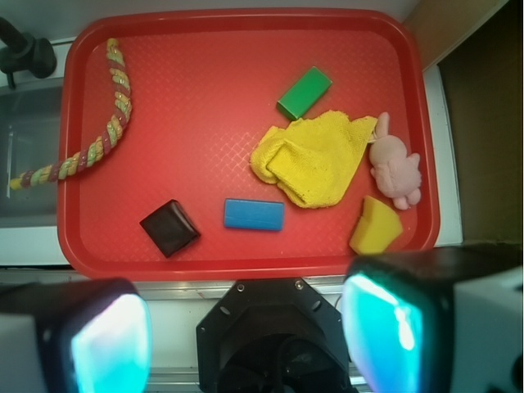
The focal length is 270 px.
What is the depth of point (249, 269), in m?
0.281
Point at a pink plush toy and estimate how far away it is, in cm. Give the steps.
Position in the image: (395, 168)
Edges: (371, 163), (419, 159)
Size in the image = sqrt((419 - 371)^2 + (163 - 159)^2) = 48 px
Real size ≈ 5.4 cm
Depth = focal length * real size / size in the image = 270 * 5.4 / 48 = 30.4 cm
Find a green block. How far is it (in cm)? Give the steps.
Position in the image: (303, 92)
Edges: (294, 84), (314, 104)
Size in the image = sqrt((314 - 294)^2 + (104 - 84)^2) = 28 px
Real size ≈ 3.1 cm
Depth = focal length * real size / size in the image = 270 * 3.1 / 28 = 29.9 cm
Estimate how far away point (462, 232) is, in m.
0.318
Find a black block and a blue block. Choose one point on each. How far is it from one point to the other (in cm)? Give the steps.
Black block: at (169, 228), depth ≈ 28.1 cm
Blue block: at (255, 214), depth ≈ 28.8 cm
Difference across the image ≈ 9.0 cm
Depth difference = 28.8 - 28.1 = 0.7 cm
Distance = sqrt(difference across the image^2 + depth difference^2) = sqrt(9.0^2 + 0.7^2) = 9.0 cm
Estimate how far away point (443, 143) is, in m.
0.322
